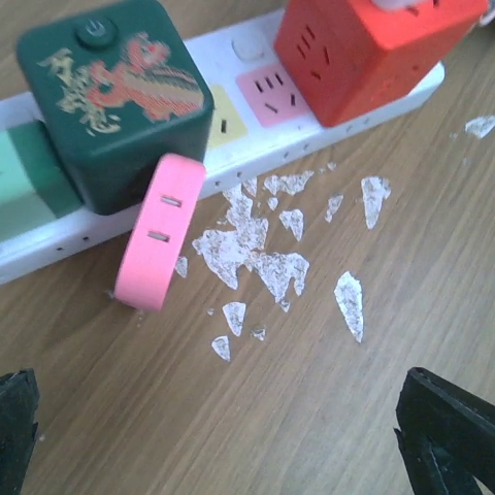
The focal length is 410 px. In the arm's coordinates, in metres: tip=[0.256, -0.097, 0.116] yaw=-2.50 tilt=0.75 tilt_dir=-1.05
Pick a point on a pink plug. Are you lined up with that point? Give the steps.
Pink plug: at (158, 232)
Spot straight below the gripper: (192, 386)
Offset right in the picture ≈ -0.015 m
Offset up in the picture ≈ 0.050 m
Picture right, in the arm's axes = (cos(yaw), sin(yaw)) = (cos(-2.50), sin(-2.50)) = (-0.801, -0.598)
Picture up, in the arm's axes = (-sin(yaw), cos(yaw)) = (0.598, -0.801)
Move = offset right * picture right + offset up * picture up = -0.015 * (-0.801, -0.598) + 0.050 * (0.598, -0.801) = (0.042, -0.031) m
Goal = tip + move = (0.256, -0.097) + (0.042, -0.031) = (0.298, -0.128) m
Length of the move = sqrt(0.042^2 + (-0.031)^2) = 0.052 m
Lined up (within 0.02 m)? 0.052 >= 0.02, so no
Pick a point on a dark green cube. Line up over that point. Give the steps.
Dark green cube: at (117, 103)
Spot straight below the gripper: (192, 386)
Offset right in the picture ≈ -0.030 m
Offset up in the picture ≈ 0.092 m
Picture right, in the arm's axes = (cos(yaw), sin(yaw)) = (cos(-2.50), sin(-2.50)) = (-0.801, -0.598)
Picture up, in the arm's axes = (-sin(yaw), cos(yaw)) = (0.598, -0.801)
Move = offset right * picture right + offset up * picture up = -0.030 * (-0.801, -0.598) + 0.092 * (0.598, -0.801) = (0.079, -0.056) m
Goal = tip + move = (0.256, -0.097) + (0.079, -0.056) = (0.335, -0.153) m
Length of the move = sqrt(0.079^2 + (-0.056)^2) = 0.097 m
Lined up before the move (within 0.02 m)? 0.097 >= 0.02, so no
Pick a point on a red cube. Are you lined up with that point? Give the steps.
Red cube: at (359, 52)
Spot straight below the gripper: (192, 386)
Offset right in the picture ≈ 0.065 m
Offset up in the picture ≈ 0.130 m
Picture right, in the arm's axes = (cos(yaw), sin(yaw)) = (cos(-2.50), sin(-2.50)) = (-0.801, -0.598)
Picture up, in the arm's axes = (-sin(yaw), cos(yaw)) = (0.598, -0.801)
Move = offset right * picture right + offset up * picture up = 0.065 * (-0.801, -0.598) + 0.130 * (0.598, -0.801) = (0.026, -0.143) m
Goal = tip + move = (0.256, -0.097) + (0.026, -0.143) = (0.282, -0.240) m
Length of the move = sqrt(0.026^2 + (-0.143)^2) = 0.145 m
Lined up (within 0.02 m)? 0.145 >= 0.02, so no
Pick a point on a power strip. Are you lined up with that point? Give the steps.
Power strip: at (8, 258)
Spot straight below the gripper: (192, 386)
Offset right in the picture ≈ -0.082 m
Offset up in the picture ≈ 0.055 m
Picture right, in the arm's axes = (cos(yaw), sin(yaw)) = (cos(-2.50), sin(-2.50)) = (-0.801, -0.598)
Picture up, in the arm's axes = (-sin(yaw), cos(yaw)) = (0.598, -0.801)
Move = offset right * picture right + offset up * picture up = -0.082 * (-0.801, -0.598) + 0.055 * (0.598, -0.801) = (0.099, 0.005) m
Goal = tip + move = (0.256, -0.097) + (0.099, 0.005) = (0.355, -0.092) m
Length of the move = sqrt(0.099^2 + 0.005^2) = 0.099 m
Lined up (within 0.02 m)? 0.099 >= 0.02, so no
